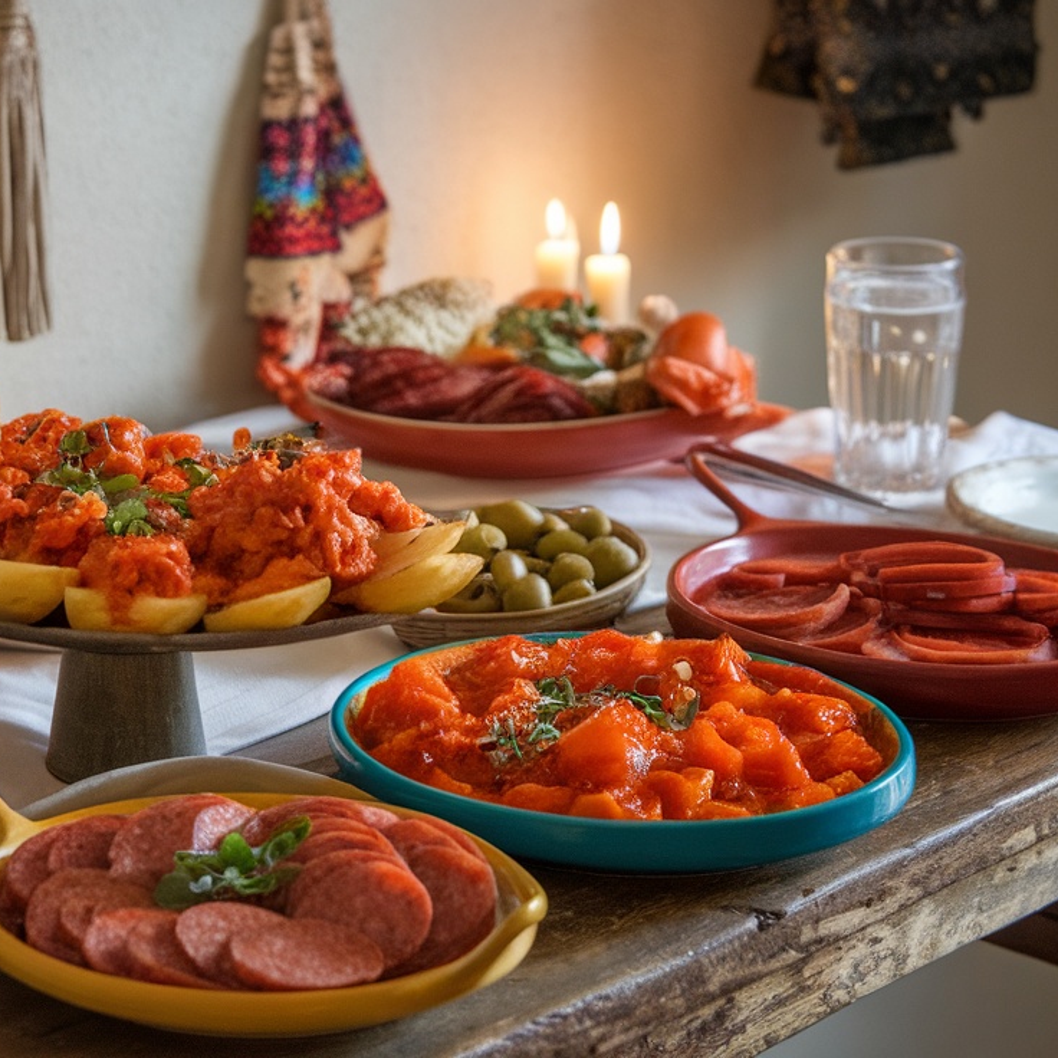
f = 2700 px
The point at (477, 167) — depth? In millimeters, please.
Estimated at 2189mm.
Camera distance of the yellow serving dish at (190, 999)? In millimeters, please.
It's roughly 976mm from the lens.
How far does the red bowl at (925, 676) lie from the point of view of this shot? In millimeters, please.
Roughly 1292mm.
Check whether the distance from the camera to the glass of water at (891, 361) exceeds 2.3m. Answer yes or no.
No
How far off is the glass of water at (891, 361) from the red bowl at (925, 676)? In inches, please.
Estimated: 18.1in.
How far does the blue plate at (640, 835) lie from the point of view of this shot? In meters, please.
1.105m from the camera.
